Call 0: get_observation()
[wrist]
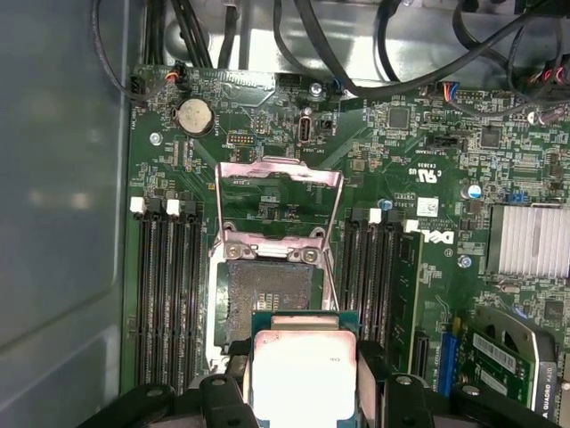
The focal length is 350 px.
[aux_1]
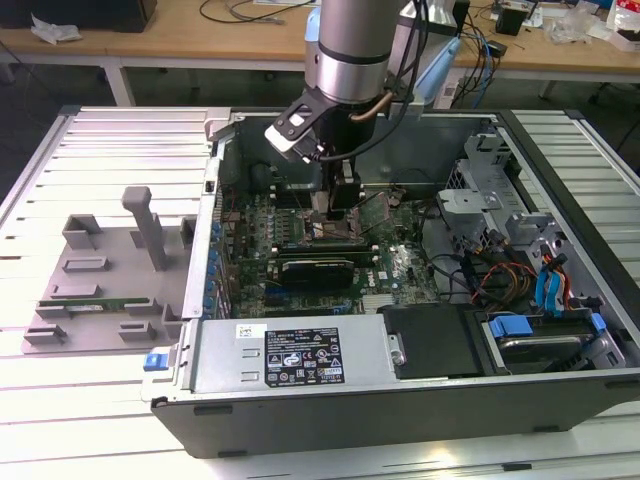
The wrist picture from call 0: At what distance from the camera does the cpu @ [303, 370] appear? about 13.8 centimetres
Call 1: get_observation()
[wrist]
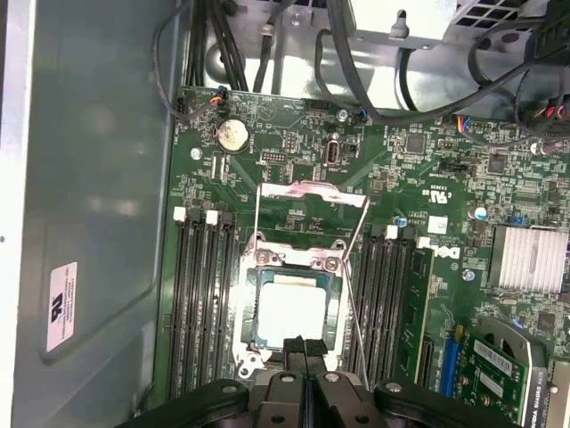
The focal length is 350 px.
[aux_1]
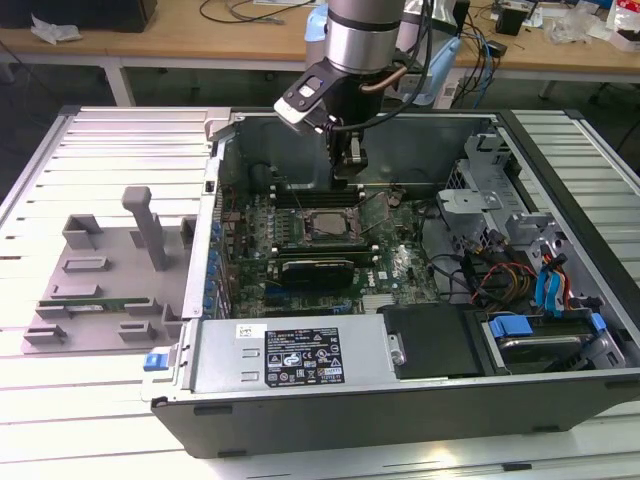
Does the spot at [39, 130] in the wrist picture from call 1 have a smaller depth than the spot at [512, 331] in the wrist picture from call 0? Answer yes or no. yes
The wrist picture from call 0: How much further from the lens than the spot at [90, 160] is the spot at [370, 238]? about 3.9 centimetres
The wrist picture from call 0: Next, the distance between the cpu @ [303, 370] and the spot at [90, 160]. about 14.4 centimetres
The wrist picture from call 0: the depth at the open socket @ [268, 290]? about 21.7 centimetres
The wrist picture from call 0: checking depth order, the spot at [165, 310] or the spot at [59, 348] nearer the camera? the spot at [59, 348]
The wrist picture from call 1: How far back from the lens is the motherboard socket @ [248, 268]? about 24.1 centimetres
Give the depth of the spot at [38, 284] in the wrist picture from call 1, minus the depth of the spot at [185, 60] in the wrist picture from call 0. -11.2 centimetres
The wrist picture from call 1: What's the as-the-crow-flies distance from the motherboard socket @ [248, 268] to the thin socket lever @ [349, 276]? about 6.9 centimetres
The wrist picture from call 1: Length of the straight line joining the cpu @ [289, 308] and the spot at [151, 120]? about 14.5 centimetres
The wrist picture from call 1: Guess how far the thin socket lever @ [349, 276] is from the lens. about 23.6 centimetres
